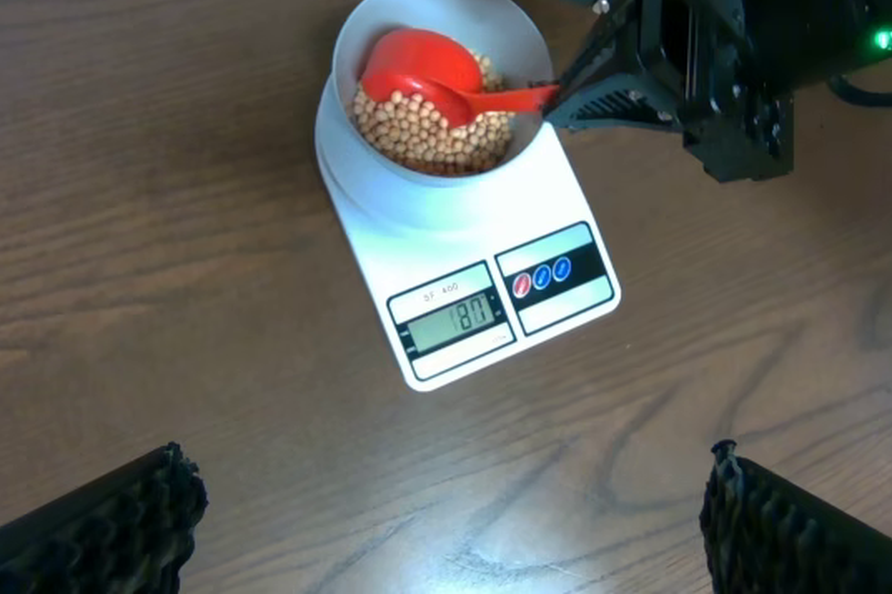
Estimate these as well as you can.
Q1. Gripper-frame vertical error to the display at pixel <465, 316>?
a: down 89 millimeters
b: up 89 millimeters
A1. a: down 89 millimeters

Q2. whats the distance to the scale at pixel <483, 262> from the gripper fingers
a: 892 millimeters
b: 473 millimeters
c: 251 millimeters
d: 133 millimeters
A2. c: 251 millimeters

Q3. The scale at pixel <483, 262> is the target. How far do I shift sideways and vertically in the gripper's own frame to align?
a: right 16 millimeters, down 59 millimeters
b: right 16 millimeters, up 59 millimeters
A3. a: right 16 millimeters, down 59 millimeters

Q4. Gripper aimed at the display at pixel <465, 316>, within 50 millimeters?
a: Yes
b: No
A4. b: No

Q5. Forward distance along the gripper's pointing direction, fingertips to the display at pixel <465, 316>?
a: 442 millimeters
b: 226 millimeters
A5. b: 226 millimeters

